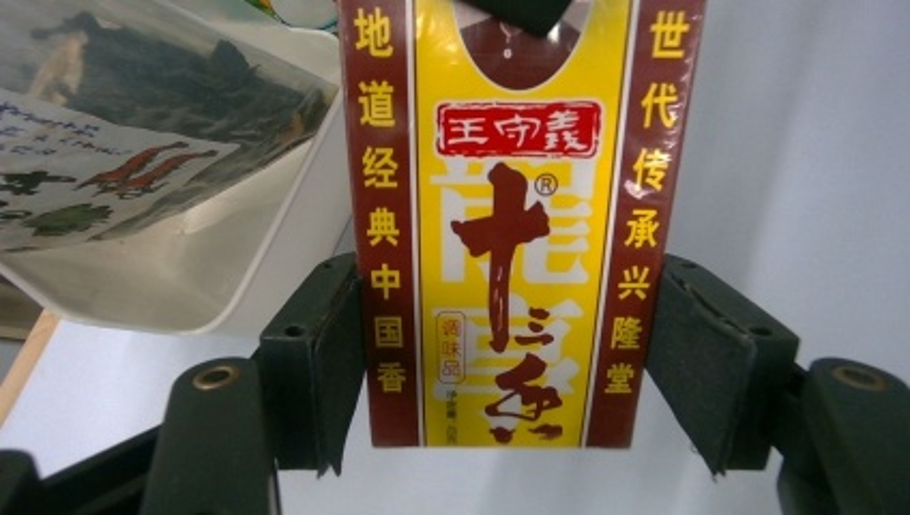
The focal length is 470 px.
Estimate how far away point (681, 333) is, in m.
0.080
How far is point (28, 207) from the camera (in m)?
0.189
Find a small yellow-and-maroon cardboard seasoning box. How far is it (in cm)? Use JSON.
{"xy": [516, 127], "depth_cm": 7.8}
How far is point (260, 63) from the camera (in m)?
0.176
